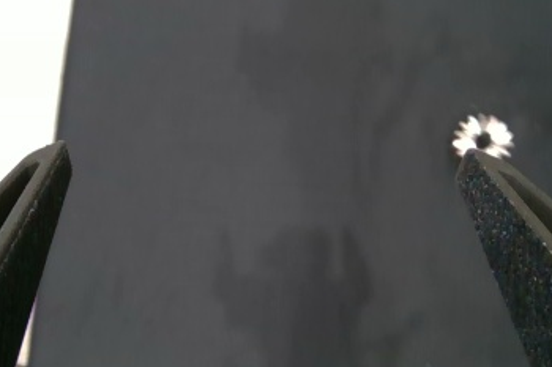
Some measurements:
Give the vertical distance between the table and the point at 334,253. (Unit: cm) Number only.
0.0

